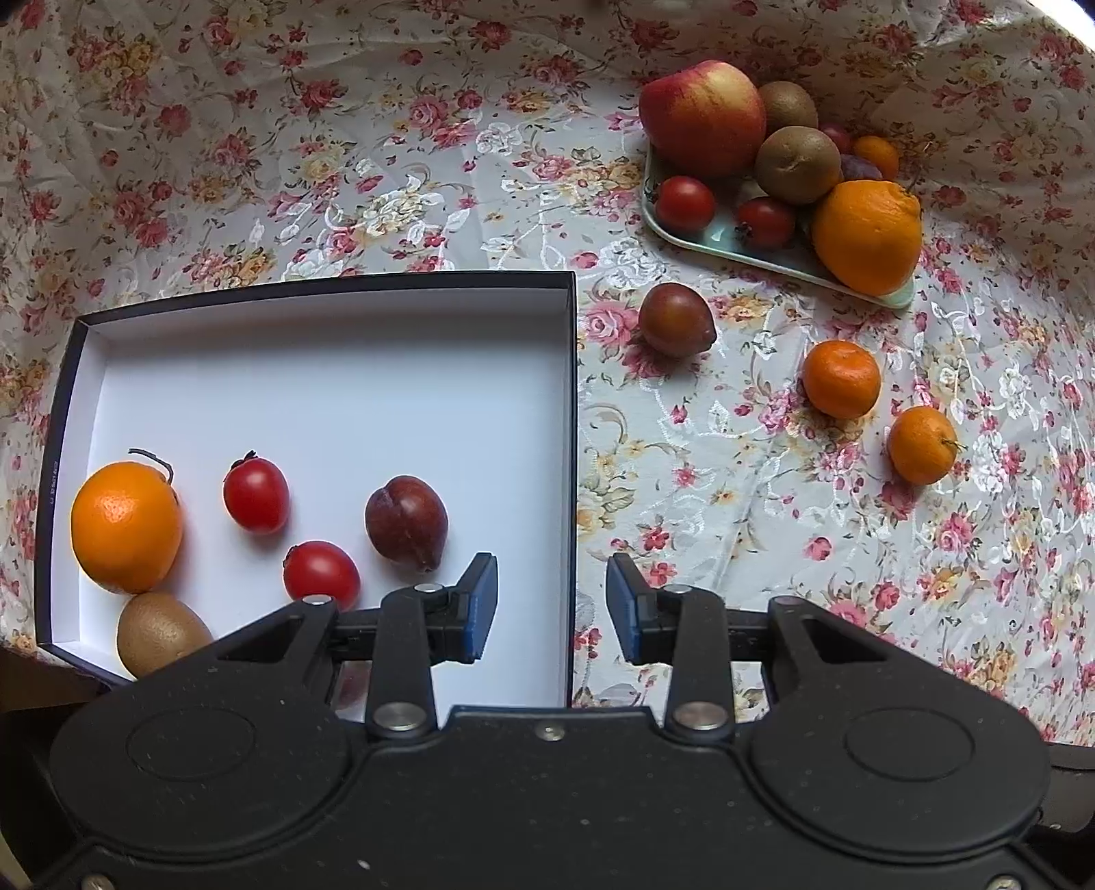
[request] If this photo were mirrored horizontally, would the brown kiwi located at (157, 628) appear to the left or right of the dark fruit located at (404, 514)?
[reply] right
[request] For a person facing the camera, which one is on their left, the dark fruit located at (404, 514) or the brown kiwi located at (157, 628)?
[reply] the dark fruit
